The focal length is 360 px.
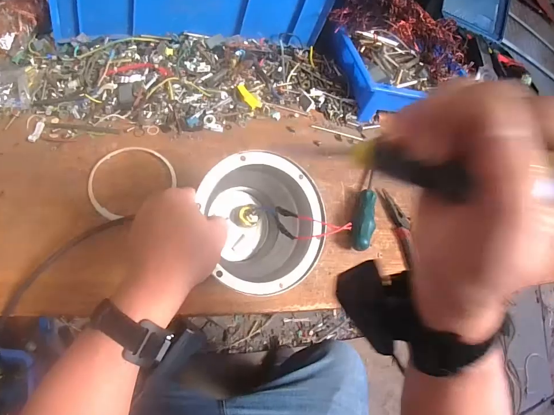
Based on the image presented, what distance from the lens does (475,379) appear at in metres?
0.17

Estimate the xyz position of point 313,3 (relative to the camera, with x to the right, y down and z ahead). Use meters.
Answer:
(0.065, -0.352, 0.533)

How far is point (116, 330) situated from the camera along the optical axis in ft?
0.75

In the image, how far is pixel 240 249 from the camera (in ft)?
1.33

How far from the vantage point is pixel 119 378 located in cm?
22.8

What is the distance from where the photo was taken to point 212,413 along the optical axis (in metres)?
0.45

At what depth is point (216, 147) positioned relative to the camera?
1.561ft

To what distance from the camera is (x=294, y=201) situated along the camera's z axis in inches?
15.19

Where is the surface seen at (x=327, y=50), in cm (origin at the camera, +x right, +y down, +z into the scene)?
(9.4, -29.1, 60.5)

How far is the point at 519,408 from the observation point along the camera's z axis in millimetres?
1206

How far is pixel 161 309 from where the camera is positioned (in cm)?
24.9

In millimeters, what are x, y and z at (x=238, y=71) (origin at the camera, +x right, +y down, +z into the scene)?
(-58, -216, 528)
